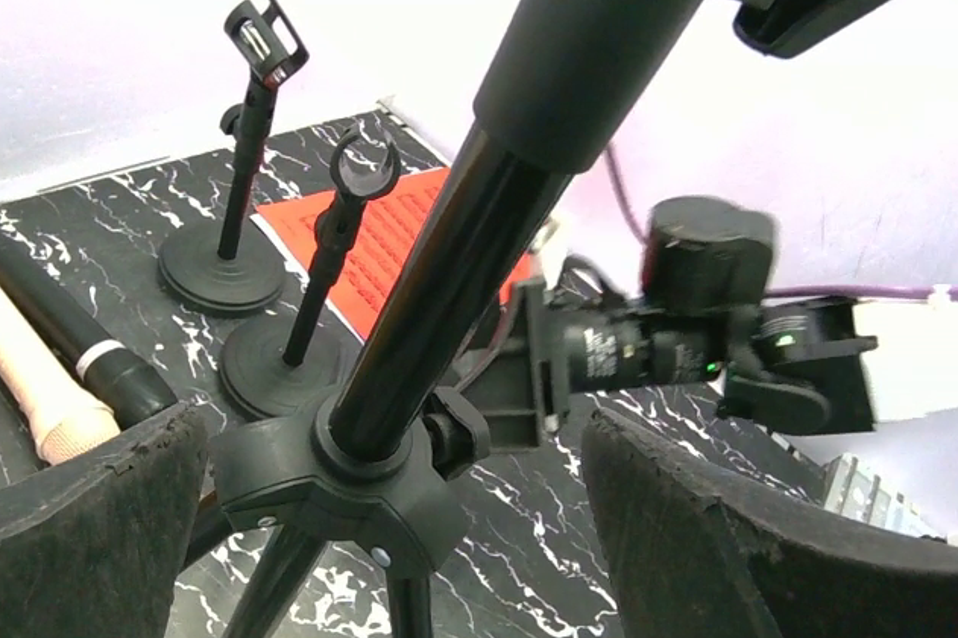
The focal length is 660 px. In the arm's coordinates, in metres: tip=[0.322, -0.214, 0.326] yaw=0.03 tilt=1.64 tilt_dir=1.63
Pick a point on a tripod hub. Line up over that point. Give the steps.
Tripod hub: at (356, 477)
Spot straight below the gripper: (371, 452)
Offset right in the picture ≈ -0.001 m
Offset up in the picture ≈ -0.003 m
Picture right, in the arm's axes = (cos(yaw), sin(yaw)) = (cos(0.03), sin(0.03)) = (1.000, 0.030)
Picture up, in the arm's axes = (-sin(yaw), cos(yaw)) = (-0.030, 1.000)
Move = offset right · picture right + offset up · picture up = -0.001 · (1.000, 0.030) + (-0.003) · (-0.030, 1.000) = (-0.001, -0.003) m
Goal = tip + move = (0.322, -0.214) + (-0.001, -0.003) = (0.321, -0.217) m
Distance to move = √((-0.001)² + (-0.003)²) = 0.003 m
Already lined up (within 0.02 m)? 0.003 < 0.02, so yes
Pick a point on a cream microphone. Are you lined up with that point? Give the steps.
Cream microphone: at (22, 363)
Spot straight below the gripper: (371, 452)
Offset right in the picture ≈ -0.161 m
Offset up in the picture ≈ 0.199 m
Picture right, in the arm's axes = (cos(yaw), sin(yaw)) = (cos(0.03), sin(0.03)) = (1.000, 0.030)
Picture up, in the arm's axes = (-sin(yaw), cos(yaw)) = (-0.030, 1.000)
Move = offset right · picture right + offset up · picture up = -0.161 · (1.000, 0.030) + 0.199 · (-0.030, 1.000) = (-0.167, 0.194) m
Goal = tip + move = (0.322, -0.214) + (-0.167, 0.194) = (0.155, -0.020) m
Distance to move = √((-0.167)² + 0.194²) = 0.256 m
Lined up (within 0.02 m)? 0.256 ≥ 0.02, so no
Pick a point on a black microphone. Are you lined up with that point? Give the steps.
Black microphone: at (81, 350)
Spot straight below the gripper: (371, 452)
Offset right in the picture ≈ -0.130 m
Offset up in the picture ≈ 0.219 m
Picture right, in the arm's axes = (cos(yaw), sin(yaw)) = (cos(0.03), sin(0.03)) = (1.000, 0.030)
Picture up, in the arm's axes = (-sin(yaw), cos(yaw)) = (-0.030, 1.000)
Move = offset right · picture right + offset up · picture up = -0.130 · (1.000, 0.030) + 0.219 · (-0.030, 1.000) = (-0.137, 0.215) m
Goal = tip + move = (0.322, -0.214) + (-0.137, 0.215) = (0.185, 0.001) m
Distance to move = √((-0.137)² + 0.215²) = 0.255 m
Lined up (within 0.02 m)? 0.255 ≥ 0.02, so no
